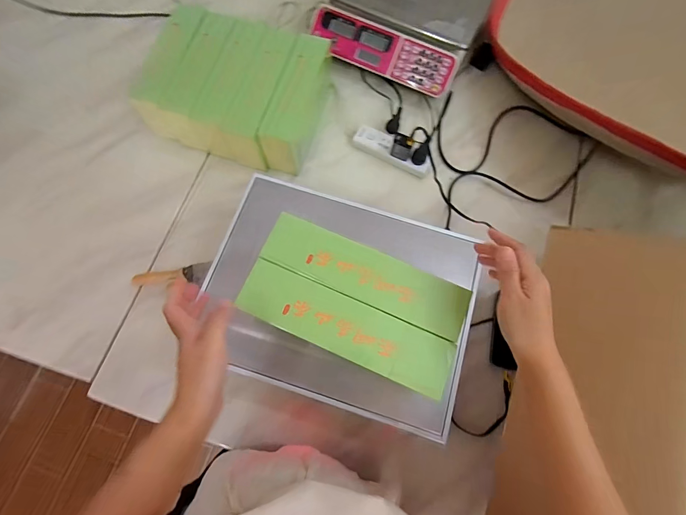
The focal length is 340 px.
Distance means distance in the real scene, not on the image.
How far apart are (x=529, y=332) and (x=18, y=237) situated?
935mm

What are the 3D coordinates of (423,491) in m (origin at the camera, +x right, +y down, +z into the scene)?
(0.131, 0.381, 0.557)

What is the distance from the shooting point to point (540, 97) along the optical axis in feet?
2.347

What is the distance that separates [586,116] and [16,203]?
1.164 metres

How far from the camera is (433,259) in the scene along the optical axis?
1.888ft

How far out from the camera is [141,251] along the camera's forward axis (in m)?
0.696

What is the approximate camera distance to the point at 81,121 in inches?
30.91

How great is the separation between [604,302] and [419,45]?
62.9 cm

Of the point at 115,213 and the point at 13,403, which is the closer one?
the point at 115,213

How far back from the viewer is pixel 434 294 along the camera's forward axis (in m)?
0.413

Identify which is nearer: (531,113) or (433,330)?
(433,330)

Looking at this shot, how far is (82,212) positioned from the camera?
0.743m

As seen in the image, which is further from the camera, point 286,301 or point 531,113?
point 531,113

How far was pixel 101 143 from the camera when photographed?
779 millimetres

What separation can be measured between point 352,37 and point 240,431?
2.759ft

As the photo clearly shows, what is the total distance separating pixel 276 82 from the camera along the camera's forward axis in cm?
69.2

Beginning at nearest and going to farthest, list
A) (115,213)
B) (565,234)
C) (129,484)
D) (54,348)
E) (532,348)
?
(129,484)
(532,348)
(565,234)
(54,348)
(115,213)

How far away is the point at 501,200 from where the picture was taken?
0.720 metres

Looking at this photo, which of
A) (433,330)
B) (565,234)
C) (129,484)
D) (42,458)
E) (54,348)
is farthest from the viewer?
(42,458)

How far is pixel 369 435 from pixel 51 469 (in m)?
1.300

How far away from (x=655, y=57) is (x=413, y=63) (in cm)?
80.6

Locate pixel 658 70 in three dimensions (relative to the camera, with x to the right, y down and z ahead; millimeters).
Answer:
(929, -549, 1006)

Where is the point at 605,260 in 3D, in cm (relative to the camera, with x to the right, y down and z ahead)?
(35.5, 0.4, 46.1)
